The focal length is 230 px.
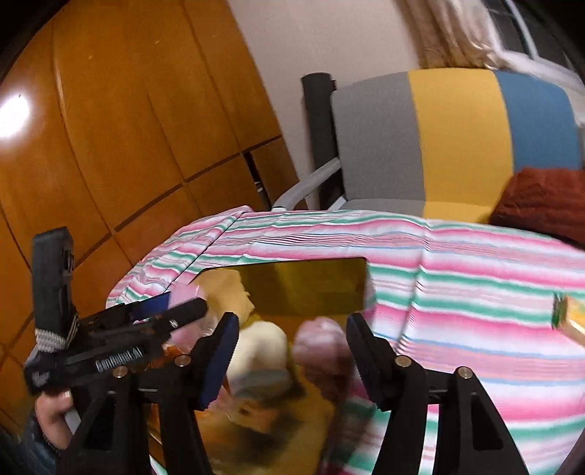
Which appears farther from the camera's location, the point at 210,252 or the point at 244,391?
the point at 210,252

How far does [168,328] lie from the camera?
13.2cm

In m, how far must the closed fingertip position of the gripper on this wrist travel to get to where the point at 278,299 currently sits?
0.179

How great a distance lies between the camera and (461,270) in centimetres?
22.4

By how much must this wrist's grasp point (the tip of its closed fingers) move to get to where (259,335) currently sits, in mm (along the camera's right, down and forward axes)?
(-31, 35, 66)

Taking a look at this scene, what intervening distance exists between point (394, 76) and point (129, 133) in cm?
106.3

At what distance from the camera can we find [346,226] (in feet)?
1.302

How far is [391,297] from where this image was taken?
237mm

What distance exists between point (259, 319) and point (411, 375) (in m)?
0.240

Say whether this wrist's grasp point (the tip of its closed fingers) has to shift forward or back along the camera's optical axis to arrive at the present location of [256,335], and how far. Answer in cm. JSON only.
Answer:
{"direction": "forward", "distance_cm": 6.8}

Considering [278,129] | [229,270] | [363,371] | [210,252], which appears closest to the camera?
[363,371]

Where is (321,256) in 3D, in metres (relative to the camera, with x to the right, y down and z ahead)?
(0.047, -0.001, 0.353)

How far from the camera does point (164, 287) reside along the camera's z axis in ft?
1.482

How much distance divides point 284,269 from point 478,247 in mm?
282

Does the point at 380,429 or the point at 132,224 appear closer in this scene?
the point at 380,429

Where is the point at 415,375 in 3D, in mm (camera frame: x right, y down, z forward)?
(43, 42, 62)

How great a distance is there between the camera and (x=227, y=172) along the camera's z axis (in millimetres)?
1024

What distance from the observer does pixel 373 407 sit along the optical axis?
0.489 feet

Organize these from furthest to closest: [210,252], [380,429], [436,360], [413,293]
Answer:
[210,252]
[413,293]
[436,360]
[380,429]

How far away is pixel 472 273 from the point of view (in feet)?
0.698

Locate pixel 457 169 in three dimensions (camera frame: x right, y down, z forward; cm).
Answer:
(59.1, -31.1, 59.4)

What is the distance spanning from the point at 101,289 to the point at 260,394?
0.805 metres

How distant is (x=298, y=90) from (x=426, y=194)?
0.914m

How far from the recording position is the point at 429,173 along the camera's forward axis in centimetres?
67.6

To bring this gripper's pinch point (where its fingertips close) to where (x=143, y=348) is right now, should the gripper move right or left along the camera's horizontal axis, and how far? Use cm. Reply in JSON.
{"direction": "left", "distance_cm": 9.3}

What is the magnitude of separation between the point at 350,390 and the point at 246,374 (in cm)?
9.2
